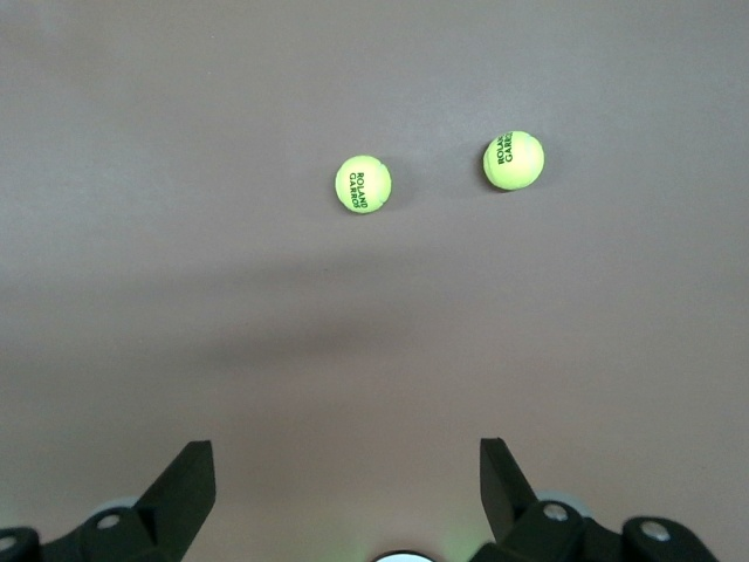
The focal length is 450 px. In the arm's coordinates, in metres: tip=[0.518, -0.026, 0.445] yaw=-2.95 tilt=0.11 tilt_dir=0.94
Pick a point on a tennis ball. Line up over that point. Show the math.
Tennis ball: at (513, 157)
Going straight down, the gripper lands at: (393, 263)
Gap right in the picture ≈ 0.138 m
Gap up in the picture ≈ 0.130 m
Picture right, in the arm's axes = (cos(yaw), sin(yaw)) = (cos(-2.95), sin(-2.95)) = (-0.982, -0.190)
Picture up, in the arm's axes = (-sin(yaw), cos(yaw)) = (0.190, -0.982)
Move = gap right × picture right + gap up × picture up = 0.138 × (-0.982, -0.190) + 0.130 × (0.190, -0.982) = (-0.111, -0.154) m
Target = tip + move = (0.518, -0.026) + (-0.111, -0.154) = (0.407, -0.180) m
Distance to move = √((-0.111)² + (-0.154)²) = 0.190 m
Lined up to begin with (within 0.02 m)? 0.190 ≥ 0.02, so no
